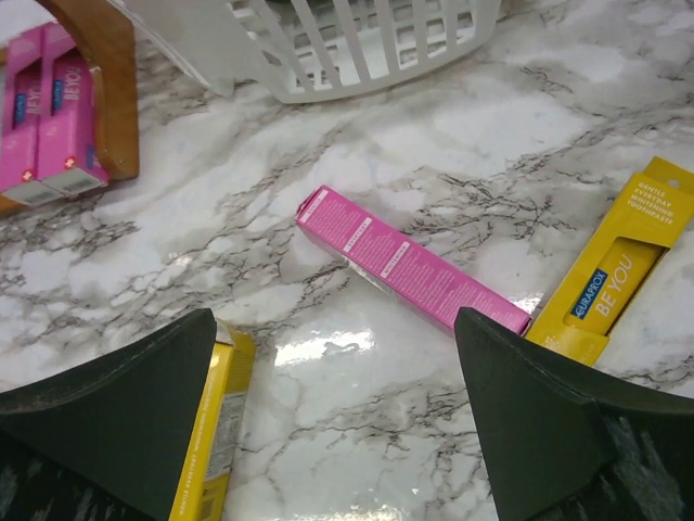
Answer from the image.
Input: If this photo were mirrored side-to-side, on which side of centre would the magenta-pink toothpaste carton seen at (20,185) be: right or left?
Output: right
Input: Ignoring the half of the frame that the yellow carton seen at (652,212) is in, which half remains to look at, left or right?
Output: left
